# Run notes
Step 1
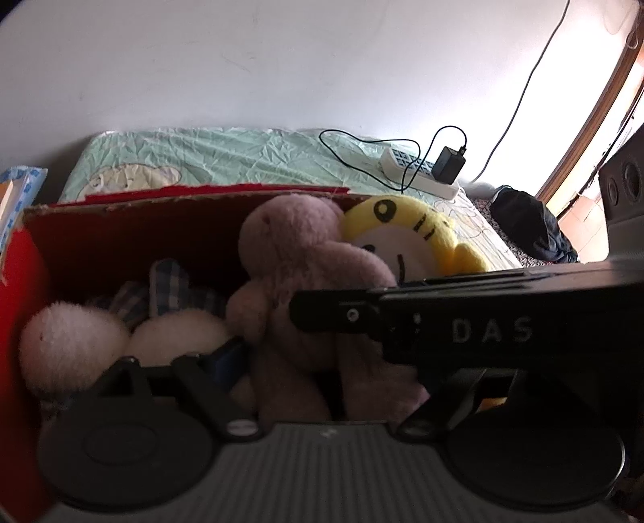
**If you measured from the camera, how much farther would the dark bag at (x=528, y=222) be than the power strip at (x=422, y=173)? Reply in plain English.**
Looks like 0.28 m.

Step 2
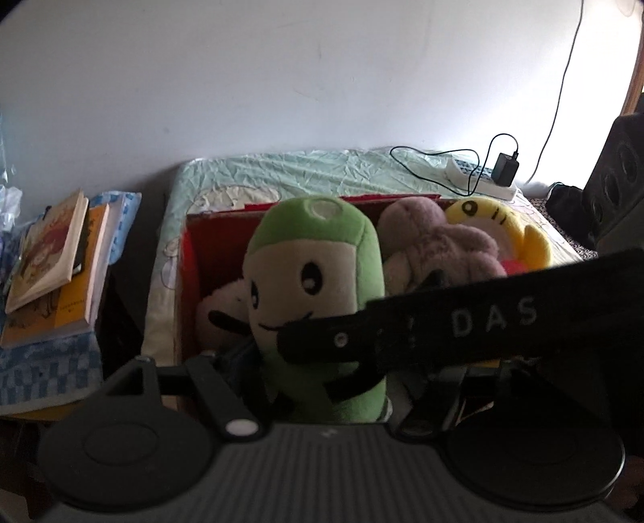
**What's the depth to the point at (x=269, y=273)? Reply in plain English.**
Roughly 0.12 m.

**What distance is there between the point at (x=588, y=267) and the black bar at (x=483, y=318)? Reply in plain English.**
The distance is about 0.03 m.

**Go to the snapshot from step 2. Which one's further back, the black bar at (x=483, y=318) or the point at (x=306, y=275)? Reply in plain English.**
The point at (x=306, y=275) is the more distant one.

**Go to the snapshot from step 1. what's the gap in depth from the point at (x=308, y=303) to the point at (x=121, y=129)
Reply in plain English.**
0.28 m more distance.

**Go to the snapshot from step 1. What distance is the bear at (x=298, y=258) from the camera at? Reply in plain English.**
0.15 m or so.

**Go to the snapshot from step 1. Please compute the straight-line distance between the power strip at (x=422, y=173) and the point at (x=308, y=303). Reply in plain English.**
Looks like 0.50 m.

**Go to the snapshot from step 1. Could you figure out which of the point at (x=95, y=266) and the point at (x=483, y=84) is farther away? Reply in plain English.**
The point at (x=483, y=84) is more distant.

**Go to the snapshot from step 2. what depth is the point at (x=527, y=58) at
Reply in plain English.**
The depth is 0.55 m.

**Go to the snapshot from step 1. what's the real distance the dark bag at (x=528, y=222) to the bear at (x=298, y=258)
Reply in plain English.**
That's roughly 0.95 m.

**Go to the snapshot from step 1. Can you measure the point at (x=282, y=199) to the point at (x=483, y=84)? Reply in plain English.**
The distance is about 0.79 m.

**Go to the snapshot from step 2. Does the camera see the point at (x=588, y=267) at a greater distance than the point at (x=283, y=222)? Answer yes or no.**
No.

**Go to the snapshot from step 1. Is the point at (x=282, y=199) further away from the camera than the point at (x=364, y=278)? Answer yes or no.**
Yes.

